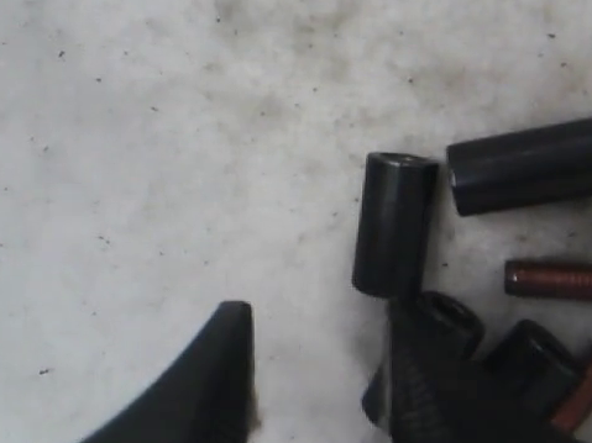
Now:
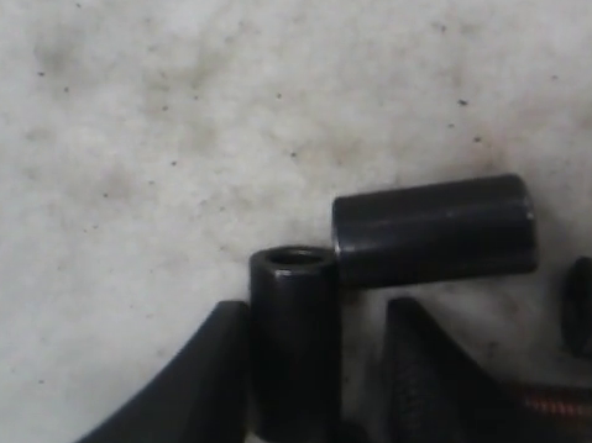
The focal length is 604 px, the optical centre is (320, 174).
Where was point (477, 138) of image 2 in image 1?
[563, 64]
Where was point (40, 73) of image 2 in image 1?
[217, 19]
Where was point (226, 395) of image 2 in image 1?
on the gripper
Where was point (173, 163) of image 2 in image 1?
[315, 89]
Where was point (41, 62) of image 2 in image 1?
[218, 11]
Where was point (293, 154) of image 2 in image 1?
[410, 80]
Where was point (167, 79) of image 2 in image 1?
[312, 22]
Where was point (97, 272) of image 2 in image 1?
[252, 175]
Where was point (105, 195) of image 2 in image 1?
[261, 115]
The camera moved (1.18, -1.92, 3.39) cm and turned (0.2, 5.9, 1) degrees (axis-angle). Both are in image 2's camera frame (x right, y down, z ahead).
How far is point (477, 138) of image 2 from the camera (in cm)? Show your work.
Match in image 1: (563, 64)
Lens distortion: small
Without the rotation = (563, 64) rotated by (-0.2, -5.9, -1) degrees = (491, 66)
Shift in y = 66 - 138 = -72 px
Pixels from centre = 66 - 174 = -108 px
Depth = (focal length · move down - pixels from centre · move ahead) / shift = (604 · (-1.92) - (-108) · 3.39) / (-72) = (-1159.68 - (-366.12)) / (-72) = -793.56 / (-72) = 11.0 cm
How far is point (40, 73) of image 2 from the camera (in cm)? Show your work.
Match in image 1: (217, 19)
Lens distortion: small
Without the rotation = (217, 19) rotated by (-0.2, -5.9, -1) degrees = (149, 20)
Shift in x = 149 - 40 = 109 px
Pixels from centre = 149 - 320 = -171 px
Depth = (focal length · move right - pixels from centre · move ahead) / shift = (604 · 1.18 - (-171) · 3.39) / 109 = (712.72 - (-579.69)) / 109 = 1292.41 / 109 = 11.9 cm
